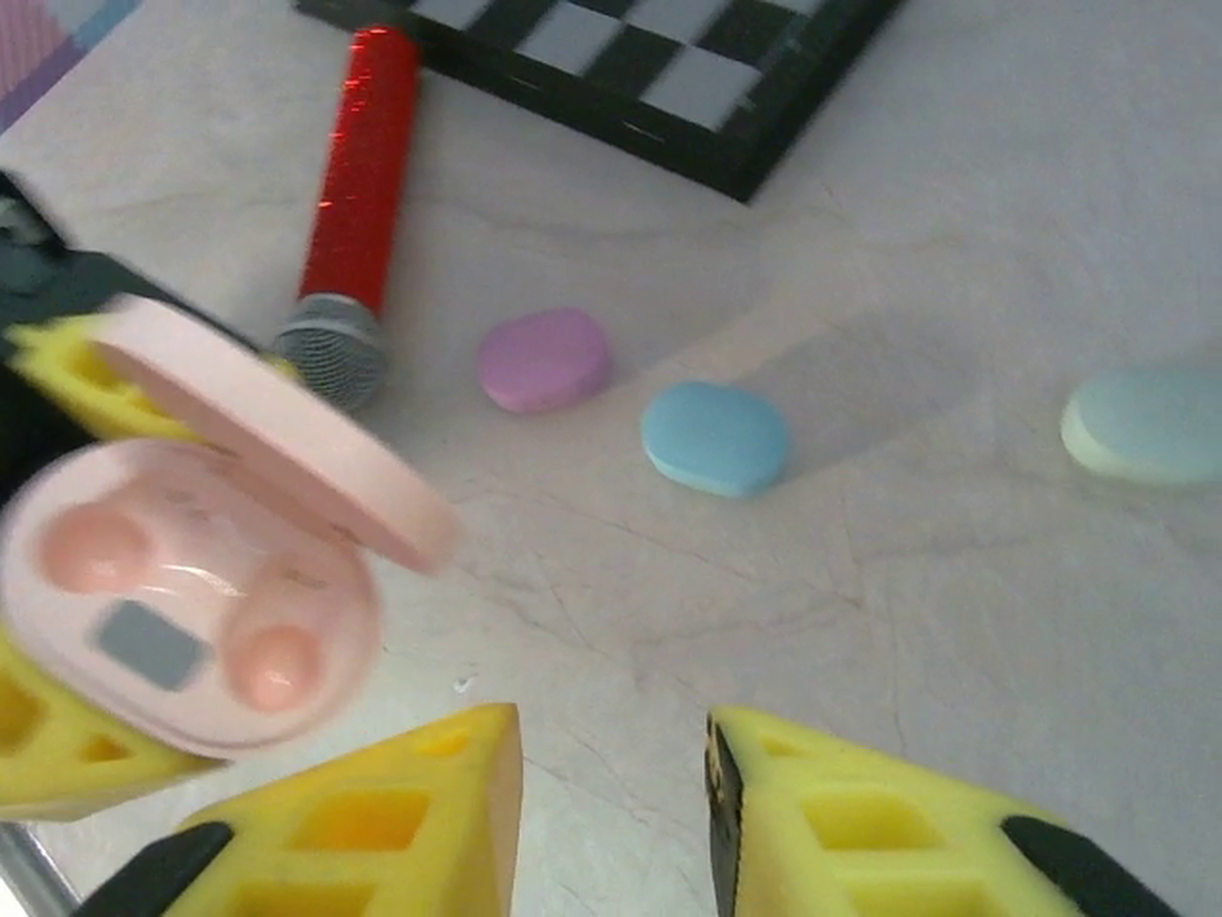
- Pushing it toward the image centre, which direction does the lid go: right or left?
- right
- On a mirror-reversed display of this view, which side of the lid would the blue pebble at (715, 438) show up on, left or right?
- left
